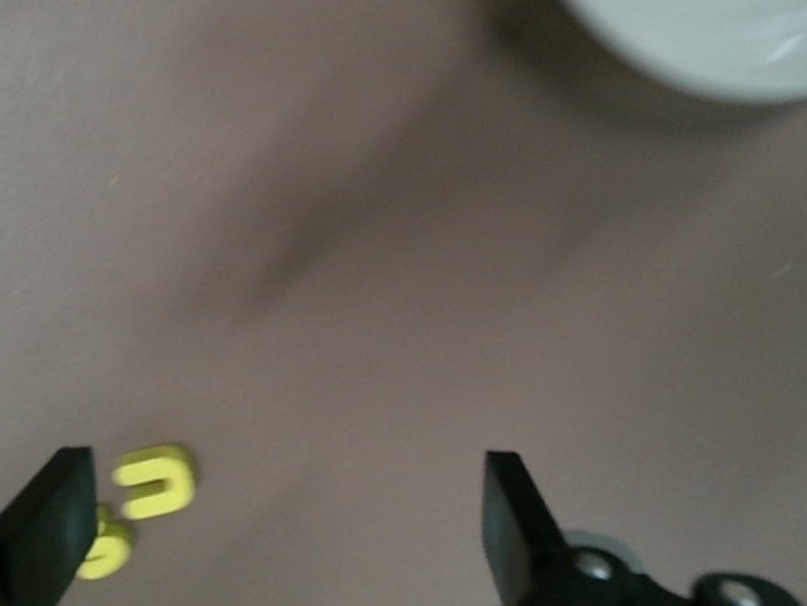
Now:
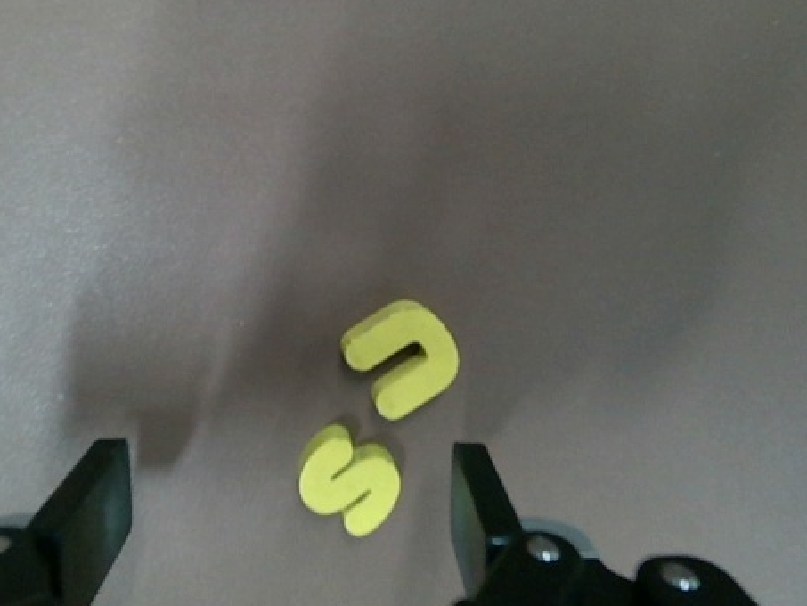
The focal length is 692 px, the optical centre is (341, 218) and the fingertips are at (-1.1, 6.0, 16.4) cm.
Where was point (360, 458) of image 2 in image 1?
[105, 533]
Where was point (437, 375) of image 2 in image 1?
[172, 501]
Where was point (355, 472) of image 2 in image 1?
[98, 541]
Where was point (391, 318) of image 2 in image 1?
[156, 459]
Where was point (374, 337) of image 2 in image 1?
[139, 468]
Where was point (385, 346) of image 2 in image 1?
[144, 475]
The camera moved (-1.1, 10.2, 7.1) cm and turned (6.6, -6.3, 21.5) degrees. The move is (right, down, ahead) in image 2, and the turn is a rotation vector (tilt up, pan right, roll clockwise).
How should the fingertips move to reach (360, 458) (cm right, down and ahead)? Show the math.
Same point in image 1: (105, 533)
Lens distortion: small
Corrected for the turn = (105, 533) rotated by (-6.6, 6.3, -21.5) degrees = (324, 680)
Disparity in y = 680 − 458 = 222 px
Pixels from centre = 680 − 218 = 462 px
Depth = (focal length × move down − pixels from centre × move ahead) ÷ disparity = (692 × 10.2 − 462 × 7.1) ÷ 222 = (7058.4 − 3280.2) ÷ 222 = 3778.2 ÷ 222 = 17.0 cm
Right of the camera = (x − centre x) × depth ÷ focal length = (360 − 341) × 17.0 ÷ 692 = 0.5 cm
Down from the camera = (y − centre y) × depth ÷ focal length = (458 − 218) × 17.0 ÷ 692 = 5.9 cm
From the fingertips = (right, down, depth) − fingertips = (0.5, 5.9, 17.0) − (-1.1, 6.0, 16.4) = (1.6, -0.1, 0.6) cm
Would closing now pinch that exact spot? maybe
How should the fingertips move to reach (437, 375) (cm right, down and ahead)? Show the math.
Same point in image 1: (172, 501)
Lens distortion: small
Corrected for the turn = (172, 501) rotated by (-6.6, 6.3, -21.5) degrees = (377, 624)
Disparity in y = 624 − 375 = 249 px
Pixels from centre = 624 − 218 = 406 px
Depth = (focal length × move down − pixels from centre × move ahead) ÷ disparity = (692 × 10.2 − 406 × 7.1) ÷ 249 = (7058.4 − 2882.6) ÷ 249 = 4175.8 ÷ 249 = 16.8 cm
Right of the camera = (x − centre x) × depth ÷ focal length = (437 − 341) × 16.8 ÷ 692 = 2.3 cm
Down from the camera = (y − centre y) × depth ÷ focal length = (375 − 218) × 16.8 ÷ 692 = 3.8 cm
From the fingertips = (right, down, depth) − fingertips = (2.3, 3.8, 16.8) − (-1.1, 6.0, 16.4) = (3.4, -2.2, 0.4) cm
Would closing now pinch that exact spot? no
